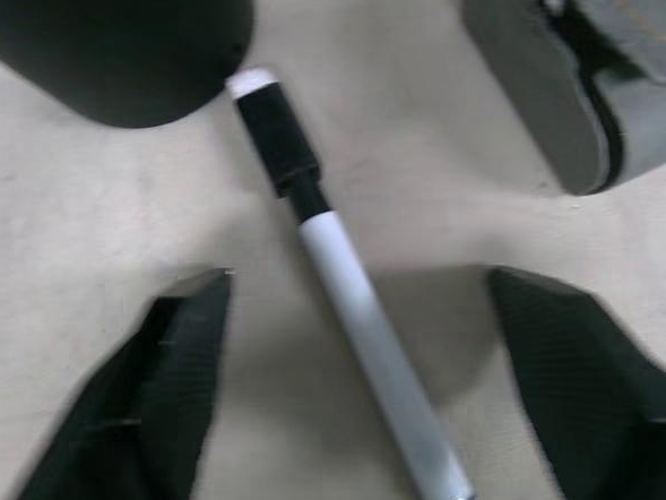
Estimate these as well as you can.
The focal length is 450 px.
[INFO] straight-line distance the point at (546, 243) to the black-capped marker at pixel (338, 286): 5.3 centimeters.
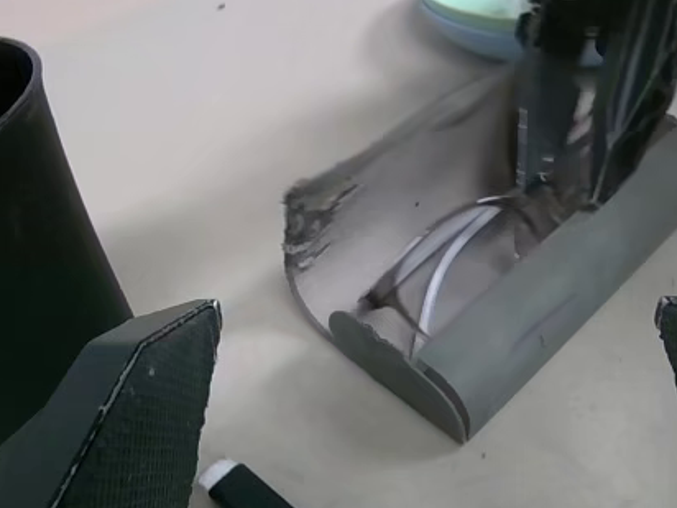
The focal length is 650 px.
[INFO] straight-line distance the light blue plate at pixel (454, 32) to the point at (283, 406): 23.0 centimeters.
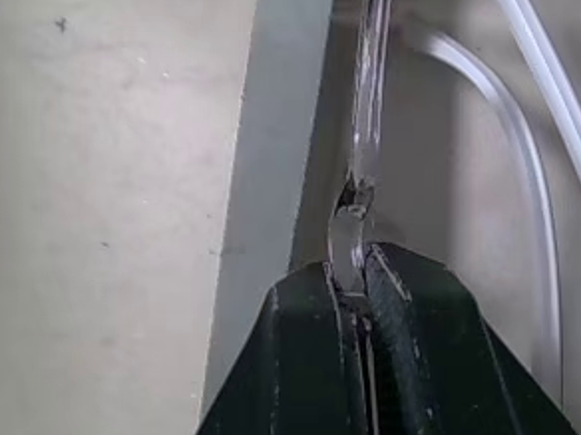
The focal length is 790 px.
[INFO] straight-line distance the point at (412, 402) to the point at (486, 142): 6.0 centimeters.
